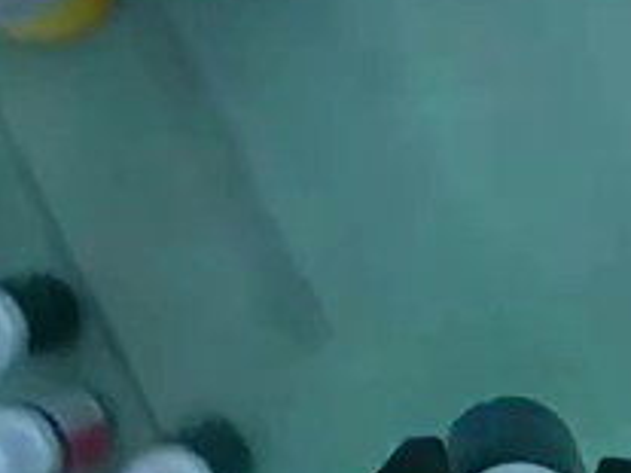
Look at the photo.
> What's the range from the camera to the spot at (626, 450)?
roughly 8.0 in
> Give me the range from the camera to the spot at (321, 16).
roughly 8.3 in
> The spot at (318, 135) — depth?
roughly 8.4 in
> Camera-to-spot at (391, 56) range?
roughly 8.2 in
